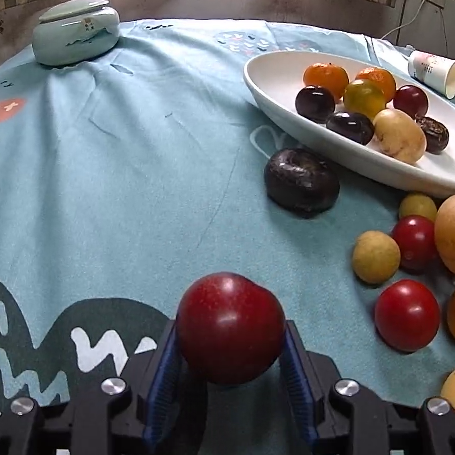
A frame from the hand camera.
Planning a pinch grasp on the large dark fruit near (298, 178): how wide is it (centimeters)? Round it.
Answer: Looks like 4cm.
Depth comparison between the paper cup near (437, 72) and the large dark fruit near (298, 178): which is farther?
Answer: The paper cup is further.
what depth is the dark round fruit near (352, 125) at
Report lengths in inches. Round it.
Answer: Maybe 8in.
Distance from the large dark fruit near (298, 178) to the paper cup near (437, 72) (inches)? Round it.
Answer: It comes to 17in.
